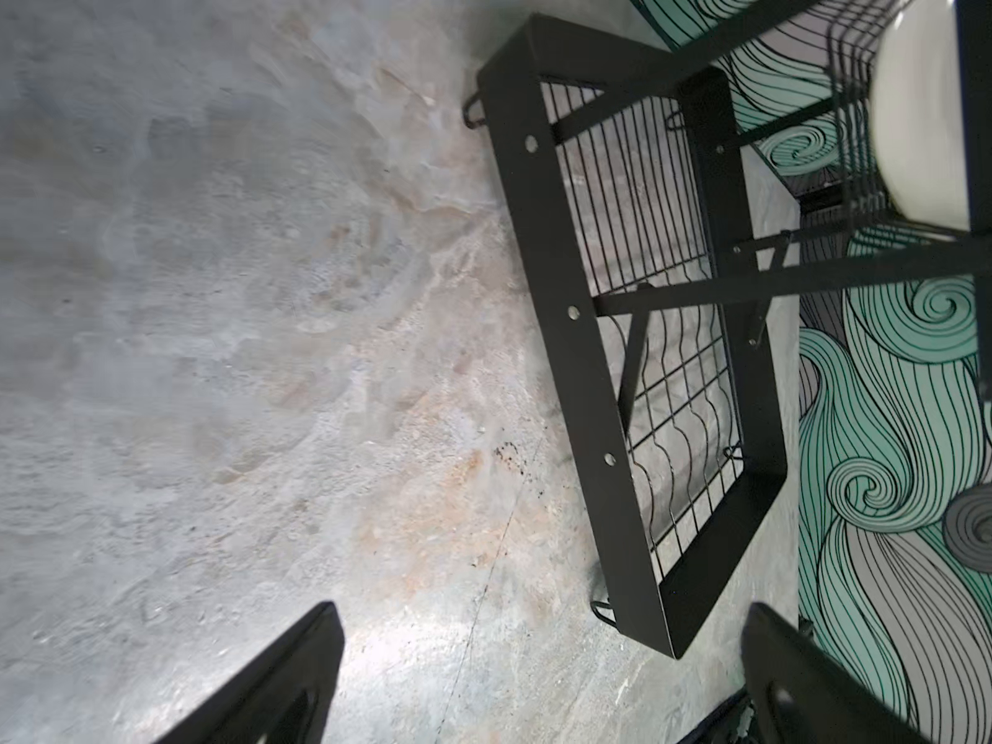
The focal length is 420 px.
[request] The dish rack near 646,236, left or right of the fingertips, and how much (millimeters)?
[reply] Right by 103 millimeters
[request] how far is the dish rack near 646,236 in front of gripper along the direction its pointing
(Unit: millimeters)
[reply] About 360 millimeters
